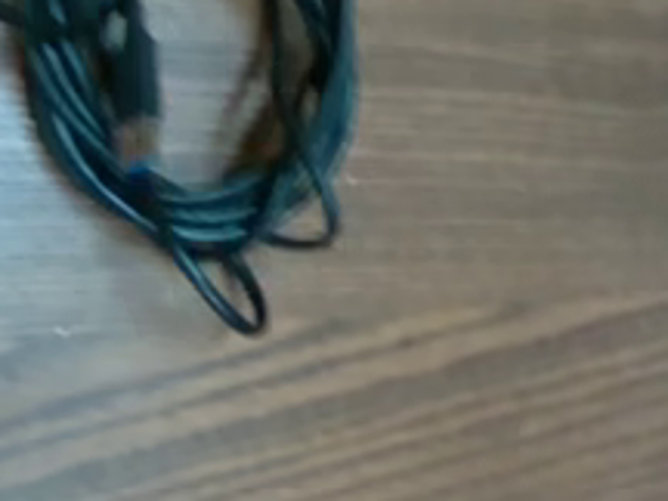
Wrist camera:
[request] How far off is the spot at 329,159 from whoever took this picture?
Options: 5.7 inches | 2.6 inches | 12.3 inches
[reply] 12.3 inches
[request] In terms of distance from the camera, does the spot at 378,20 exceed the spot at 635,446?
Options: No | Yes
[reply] No
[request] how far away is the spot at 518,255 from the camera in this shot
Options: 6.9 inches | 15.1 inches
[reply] 15.1 inches
